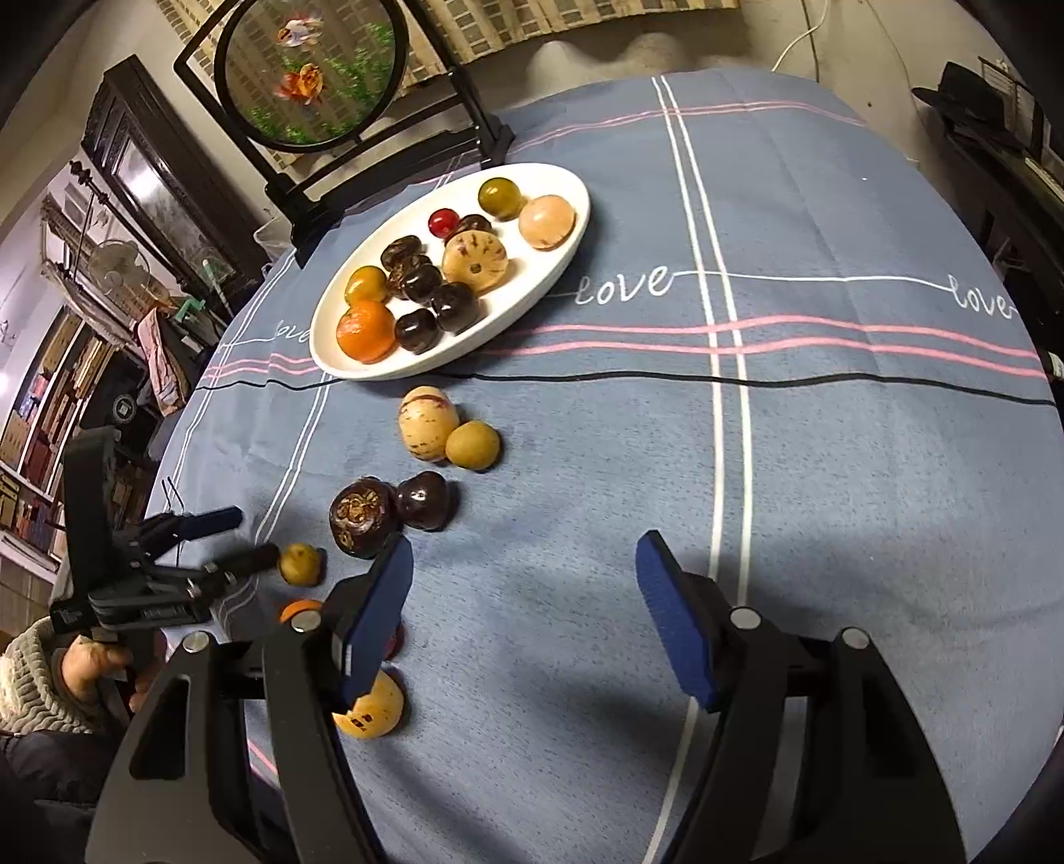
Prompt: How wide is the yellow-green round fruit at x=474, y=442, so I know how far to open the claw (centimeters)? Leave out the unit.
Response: 2.8

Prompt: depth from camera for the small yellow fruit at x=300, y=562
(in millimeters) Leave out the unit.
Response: 214

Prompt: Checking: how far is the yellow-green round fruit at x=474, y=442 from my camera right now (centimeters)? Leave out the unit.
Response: 20.7

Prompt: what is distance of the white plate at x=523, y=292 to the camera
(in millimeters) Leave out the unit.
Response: 223

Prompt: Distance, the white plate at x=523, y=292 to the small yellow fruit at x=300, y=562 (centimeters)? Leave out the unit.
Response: 21.0

